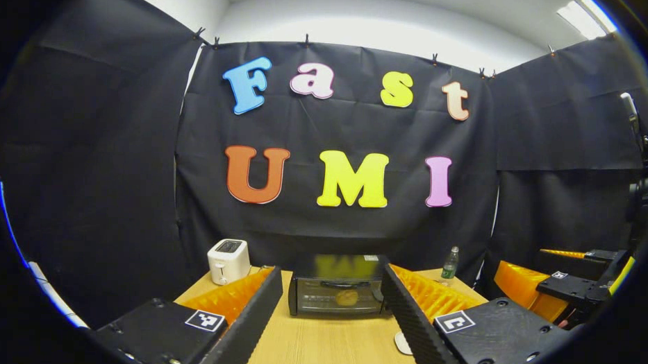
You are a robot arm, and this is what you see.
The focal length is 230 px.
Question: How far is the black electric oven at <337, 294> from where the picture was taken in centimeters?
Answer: 57.3 centimeters.

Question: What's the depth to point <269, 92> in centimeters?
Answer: 105.9 centimeters.

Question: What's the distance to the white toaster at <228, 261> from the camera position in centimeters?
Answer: 70.0 centimeters.

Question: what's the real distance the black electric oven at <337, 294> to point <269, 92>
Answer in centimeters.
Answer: 107.8 centimeters.

